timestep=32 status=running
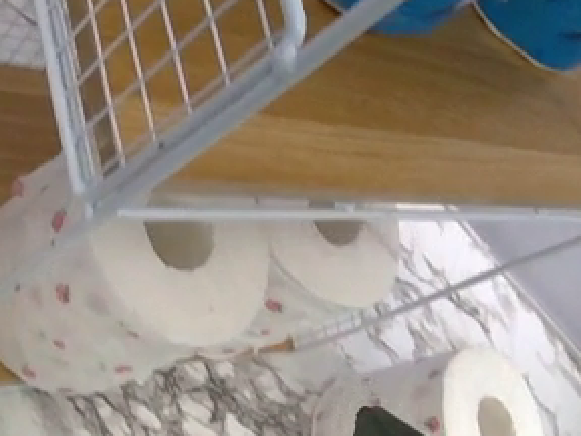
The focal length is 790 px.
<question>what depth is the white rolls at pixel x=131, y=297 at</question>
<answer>About 332 millimeters</answer>
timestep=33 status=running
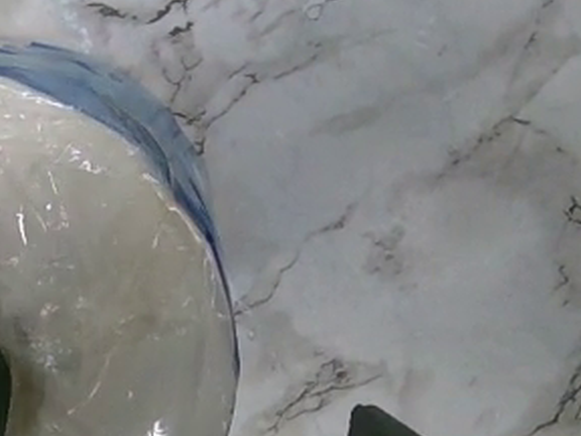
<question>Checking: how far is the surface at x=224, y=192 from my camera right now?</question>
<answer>About 238 millimeters</answer>
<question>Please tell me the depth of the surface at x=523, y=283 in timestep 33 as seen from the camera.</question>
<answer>About 256 millimeters</answer>
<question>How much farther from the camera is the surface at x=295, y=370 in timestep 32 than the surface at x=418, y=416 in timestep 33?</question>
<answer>303 millimeters</answer>
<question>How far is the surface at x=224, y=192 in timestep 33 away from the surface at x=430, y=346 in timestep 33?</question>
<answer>About 82 millimeters</answer>
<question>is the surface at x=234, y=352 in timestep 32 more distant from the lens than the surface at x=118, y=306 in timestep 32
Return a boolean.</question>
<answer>True</answer>
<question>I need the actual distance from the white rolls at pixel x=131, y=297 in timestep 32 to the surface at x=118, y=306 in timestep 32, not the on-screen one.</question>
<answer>About 7 millimeters</answer>
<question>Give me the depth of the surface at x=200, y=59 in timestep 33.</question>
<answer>About 230 millimeters</answer>
